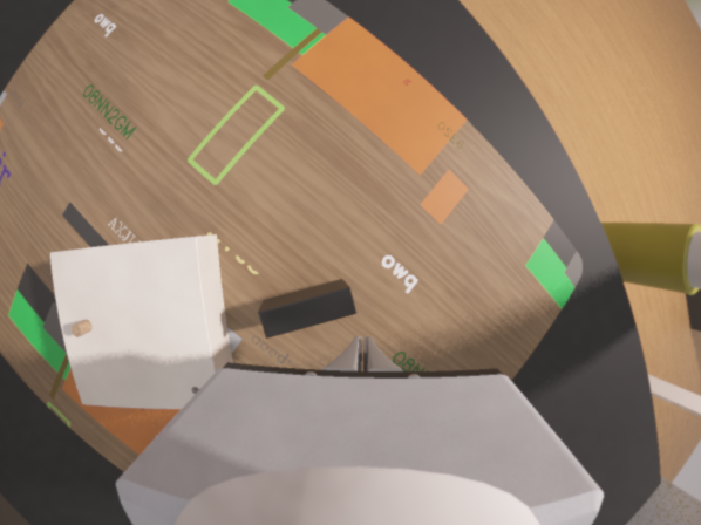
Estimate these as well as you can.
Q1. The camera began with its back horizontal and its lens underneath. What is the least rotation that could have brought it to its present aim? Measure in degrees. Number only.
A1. 11

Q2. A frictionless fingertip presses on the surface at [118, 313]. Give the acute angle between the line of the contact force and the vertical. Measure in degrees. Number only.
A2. 0

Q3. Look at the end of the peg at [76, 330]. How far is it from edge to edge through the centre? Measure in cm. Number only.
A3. 0.7

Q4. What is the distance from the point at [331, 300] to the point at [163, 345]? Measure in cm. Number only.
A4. 9.2

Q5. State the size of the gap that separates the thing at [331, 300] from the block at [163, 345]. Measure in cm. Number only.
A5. 2.5

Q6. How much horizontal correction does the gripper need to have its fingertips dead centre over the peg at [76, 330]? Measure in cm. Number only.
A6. 15.1

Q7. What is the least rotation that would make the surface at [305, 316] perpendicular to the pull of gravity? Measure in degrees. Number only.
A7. 0

